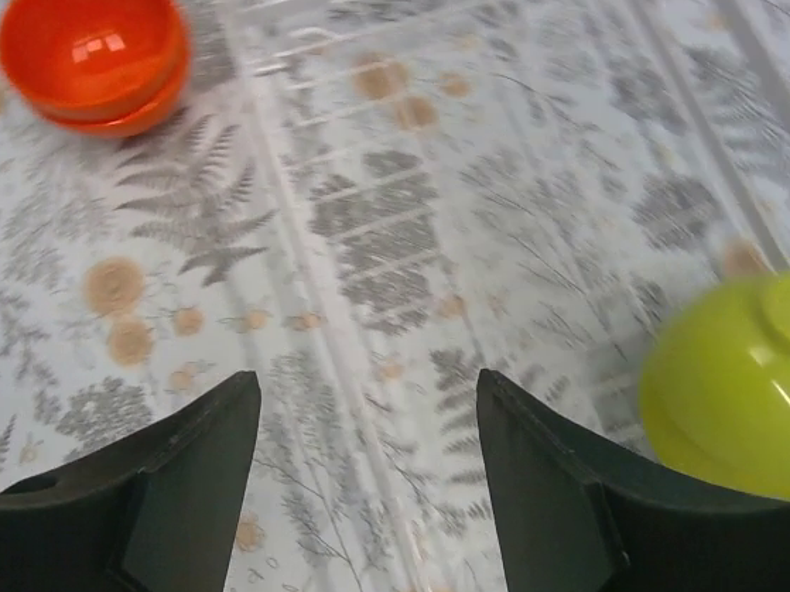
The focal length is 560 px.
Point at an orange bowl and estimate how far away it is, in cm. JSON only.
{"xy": [156, 110], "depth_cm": 35.5}
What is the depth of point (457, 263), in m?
0.372
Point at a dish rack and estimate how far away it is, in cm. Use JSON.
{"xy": [397, 82], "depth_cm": 40.2}
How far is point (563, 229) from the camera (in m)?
0.377
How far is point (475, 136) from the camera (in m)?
0.393
